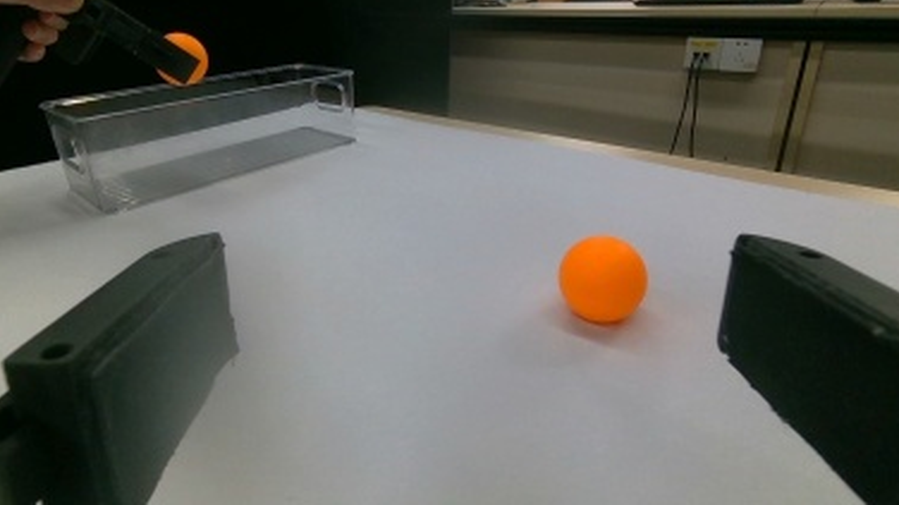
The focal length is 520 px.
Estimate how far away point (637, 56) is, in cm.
149.9
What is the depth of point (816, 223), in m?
0.33
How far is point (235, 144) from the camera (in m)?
0.45
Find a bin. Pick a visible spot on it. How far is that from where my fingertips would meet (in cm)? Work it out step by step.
Where the fingertips would meet: pixel (468, 247), depth ≈ 11.2 cm
Bin: pixel (202, 130), depth ≈ 41.8 cm
Ahead = object depth - fingertip depth = 41.8 - 11.2 = 30.6 cm
Right of the fingertips ≈ -19.0 cm
Down from the fingertips ≈ -7.7 cm
Straight-line distance = √(ahead² + right² + down²) = √(30.6² + (-19.0)² + (-7.7)²) = 36.8 cm
